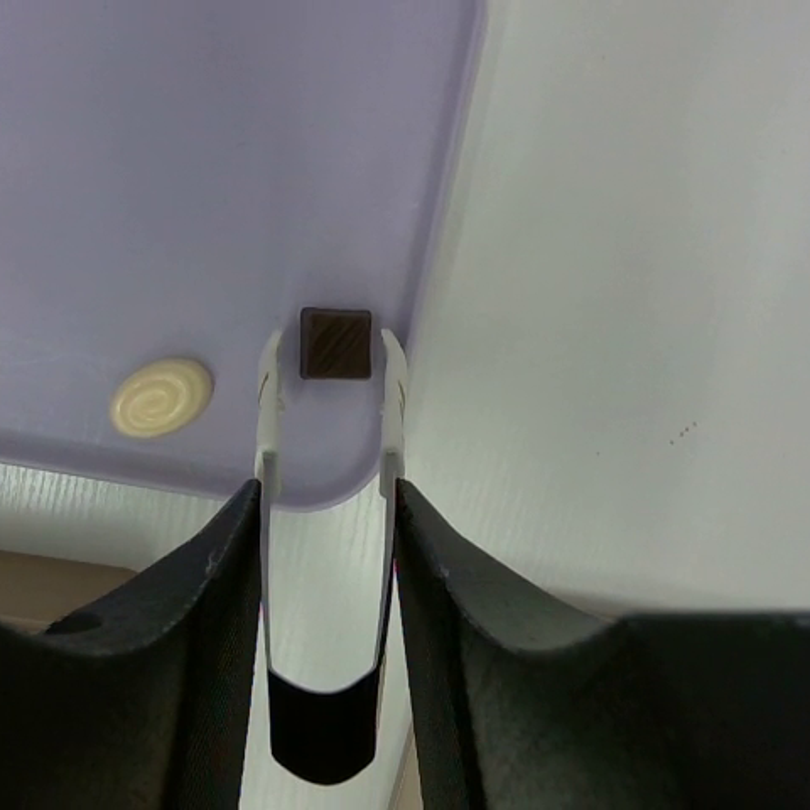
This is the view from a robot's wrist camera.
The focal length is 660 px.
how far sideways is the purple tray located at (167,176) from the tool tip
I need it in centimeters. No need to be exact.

6 cm to the left

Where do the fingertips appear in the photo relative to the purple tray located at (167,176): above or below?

Below

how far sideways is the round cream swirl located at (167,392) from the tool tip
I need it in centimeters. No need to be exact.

6 cm to the left

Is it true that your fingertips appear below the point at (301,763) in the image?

No

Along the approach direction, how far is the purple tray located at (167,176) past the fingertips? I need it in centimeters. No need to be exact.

Approximately 14 cm

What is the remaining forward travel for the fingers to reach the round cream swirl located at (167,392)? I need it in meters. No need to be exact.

Approximately 0.08 m

